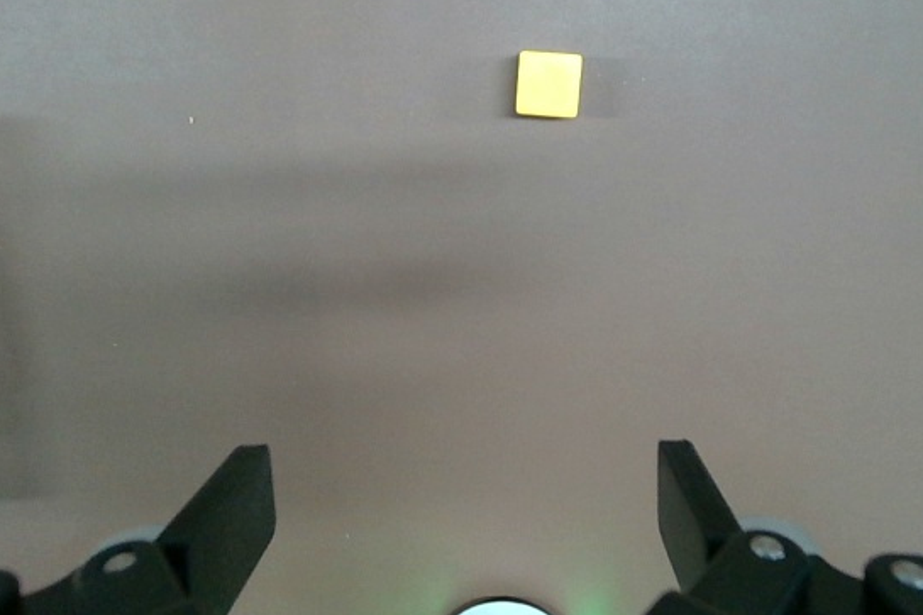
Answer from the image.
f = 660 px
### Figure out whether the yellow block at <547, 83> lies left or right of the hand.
right

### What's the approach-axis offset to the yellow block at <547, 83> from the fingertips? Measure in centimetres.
about 38.6 centimetres

